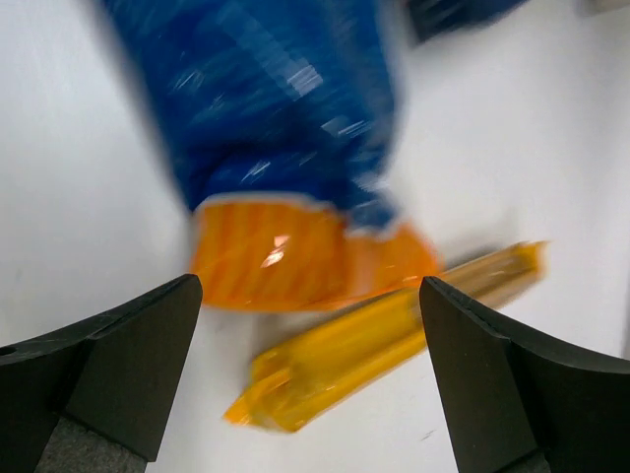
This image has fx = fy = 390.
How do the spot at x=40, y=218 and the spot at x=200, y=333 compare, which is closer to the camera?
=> the spot at x=40, y=218
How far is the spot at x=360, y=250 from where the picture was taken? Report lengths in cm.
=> 20.2 cm
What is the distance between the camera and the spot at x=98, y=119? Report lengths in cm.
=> 20.5 cm
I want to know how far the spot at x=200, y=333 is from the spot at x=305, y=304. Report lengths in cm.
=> 9.3 cm
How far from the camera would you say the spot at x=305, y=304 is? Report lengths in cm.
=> 20.6 cm
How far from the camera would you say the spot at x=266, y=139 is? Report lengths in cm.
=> 18.6 cm
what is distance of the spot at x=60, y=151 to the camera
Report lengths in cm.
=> 20.0 cm
